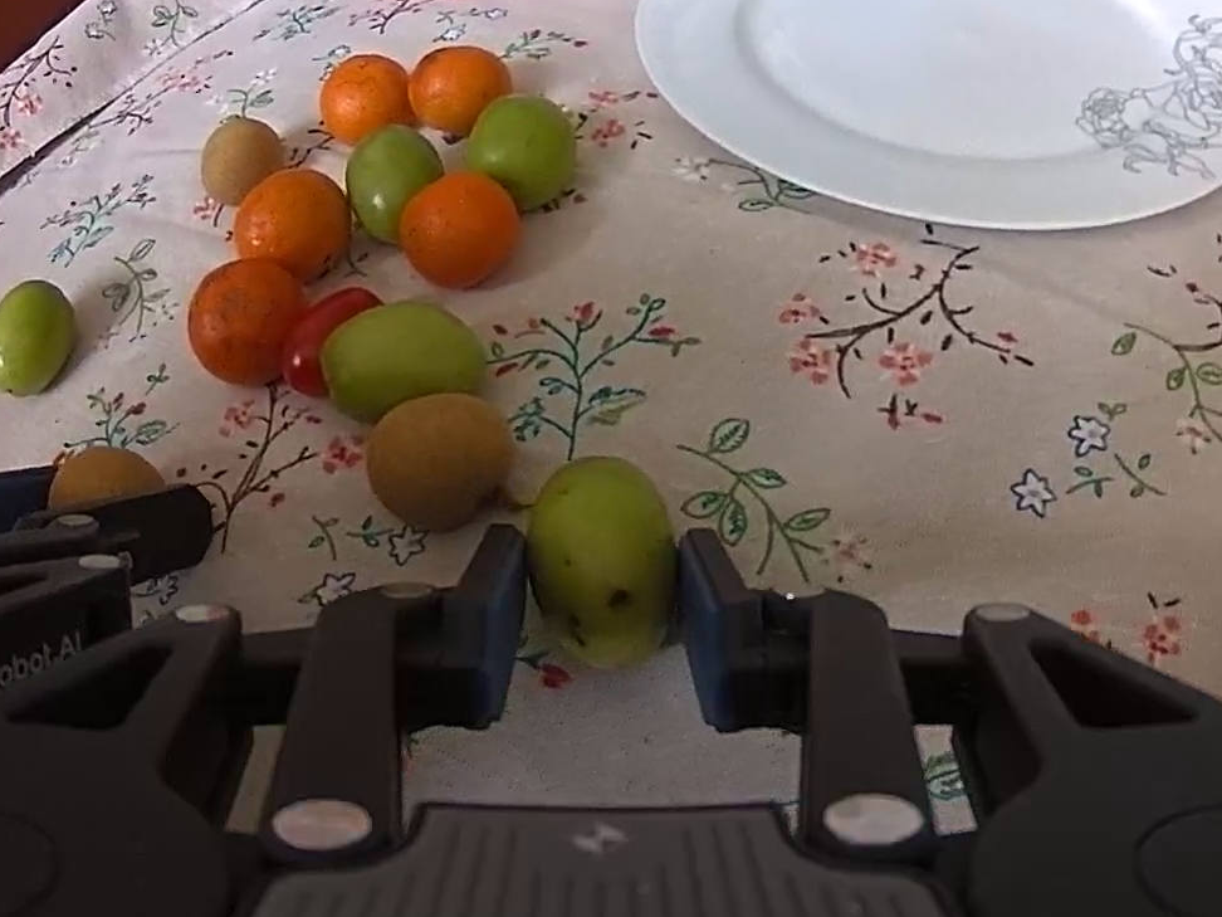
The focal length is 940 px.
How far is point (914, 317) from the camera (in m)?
0.204
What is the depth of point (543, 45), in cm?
31.7
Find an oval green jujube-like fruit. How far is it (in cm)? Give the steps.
Pixel: (604, 560)
Edges: (600, 457), (600, 666)
Span in pixels = 666 − 457 = 209 px
Real span ≈ 3.2 cm
Distance = focal length × real span ÷ span in pixels = 940 × 3.2 ÷ 209 = 14.4 cm
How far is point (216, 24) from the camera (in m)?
0.408
